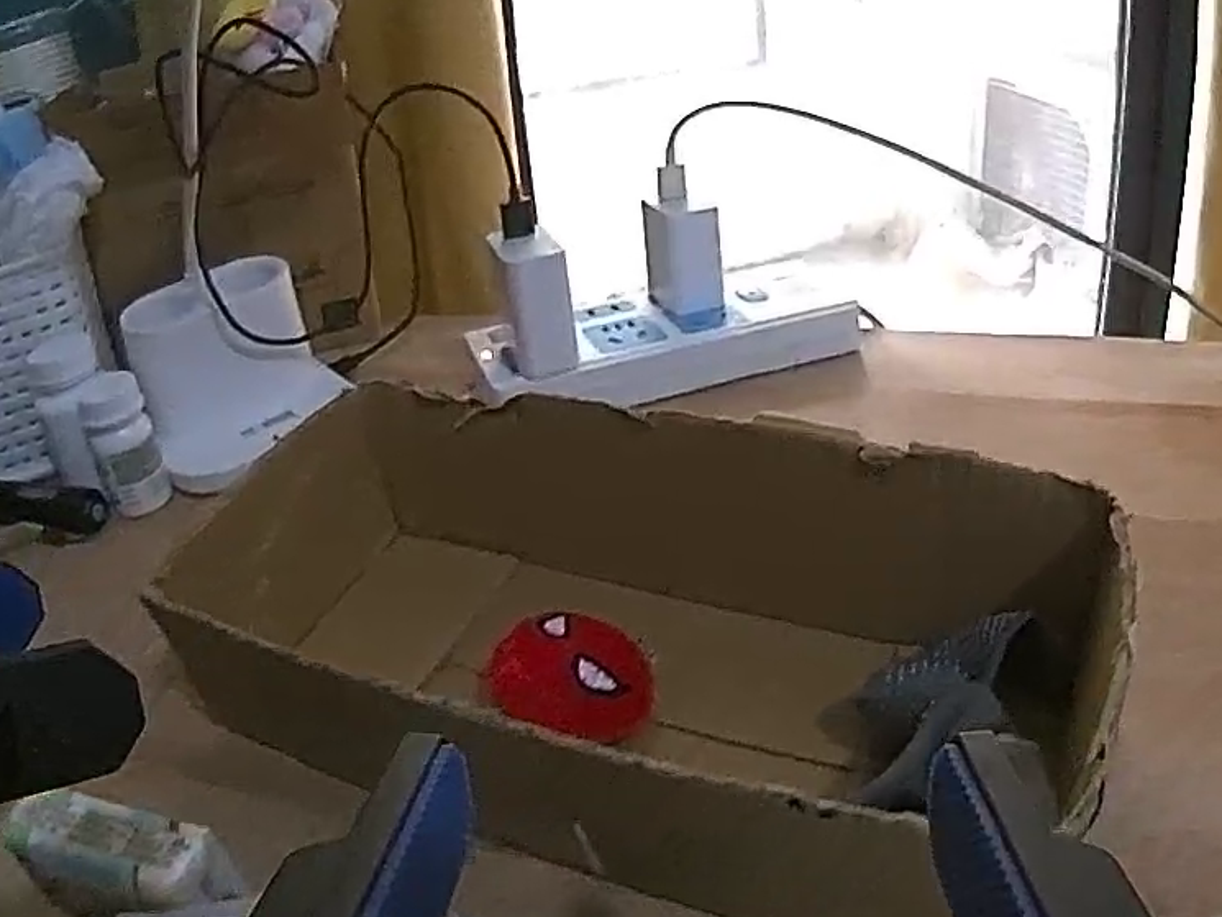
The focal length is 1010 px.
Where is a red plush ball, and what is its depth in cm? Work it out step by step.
Location: (569, 670)
Opposite edges: (494, 648), (654, 700)
Apparent span = sqrt((654 - 494)**2 + (700 - 648)**2) = 168 px
Actual span ~ 4.9 cm
Distance = focal length * actual span / apparent span = 1010 * 4.9 / 168 = 29.5 cm
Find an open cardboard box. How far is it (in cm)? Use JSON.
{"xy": [320, 547], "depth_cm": 34.2}
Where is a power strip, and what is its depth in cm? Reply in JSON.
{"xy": [665, 342], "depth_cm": 47.4}
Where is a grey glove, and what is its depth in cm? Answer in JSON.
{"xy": [935, 694], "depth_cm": 26.1}
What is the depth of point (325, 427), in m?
0.339
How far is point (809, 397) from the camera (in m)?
0.476
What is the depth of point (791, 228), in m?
2.042
